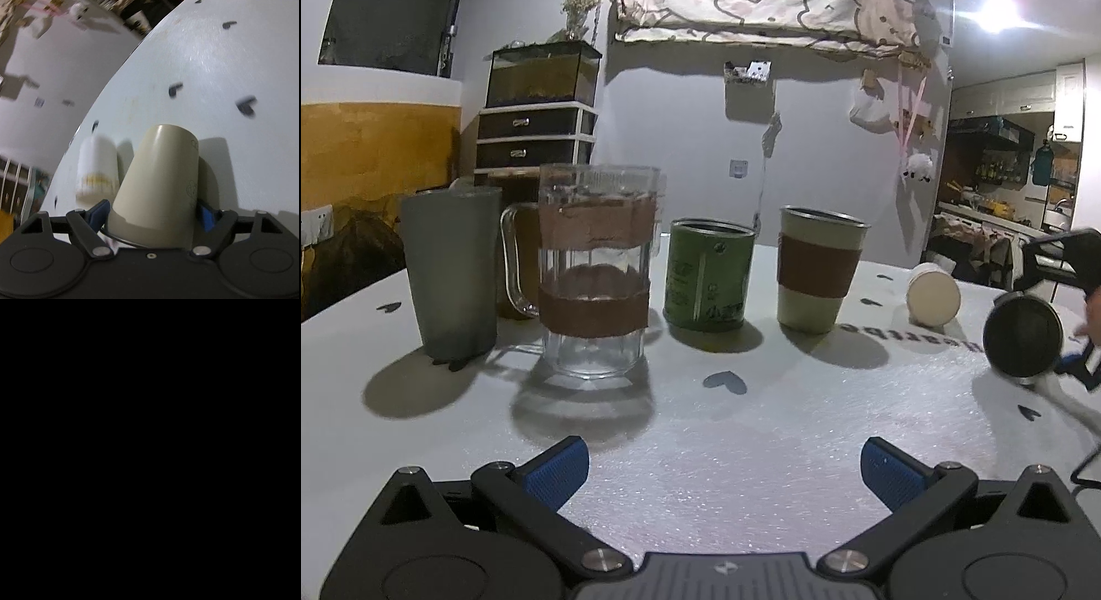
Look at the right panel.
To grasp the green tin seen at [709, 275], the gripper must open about 0.071 meters.
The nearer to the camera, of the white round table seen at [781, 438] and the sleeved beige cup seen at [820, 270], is the white round table.
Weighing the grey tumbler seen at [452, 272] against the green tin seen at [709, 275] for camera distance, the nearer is the grey tumbler.
